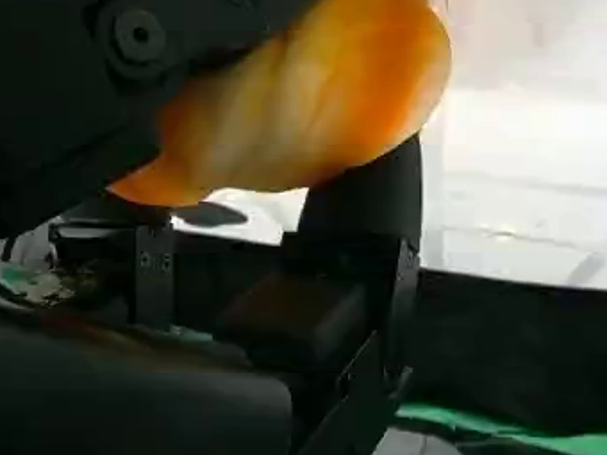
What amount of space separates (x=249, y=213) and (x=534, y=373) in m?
0.36

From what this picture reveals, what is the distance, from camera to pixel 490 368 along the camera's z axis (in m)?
0.65

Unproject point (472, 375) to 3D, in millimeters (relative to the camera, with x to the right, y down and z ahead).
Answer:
(156, 137, 652)

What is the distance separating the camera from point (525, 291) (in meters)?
0.65

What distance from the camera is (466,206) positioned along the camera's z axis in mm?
290

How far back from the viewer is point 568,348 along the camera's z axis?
2.086 ft

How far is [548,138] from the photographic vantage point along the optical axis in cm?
21.3

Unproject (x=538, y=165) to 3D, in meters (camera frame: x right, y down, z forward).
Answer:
(0.078, -0.021, 0.234)

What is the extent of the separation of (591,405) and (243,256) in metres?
0.36

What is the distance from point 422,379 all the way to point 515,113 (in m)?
0.50

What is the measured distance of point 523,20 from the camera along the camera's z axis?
0.16m

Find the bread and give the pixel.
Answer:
[334, 86]

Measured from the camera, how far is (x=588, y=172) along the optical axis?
0.23 metres

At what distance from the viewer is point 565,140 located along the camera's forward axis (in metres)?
0.21
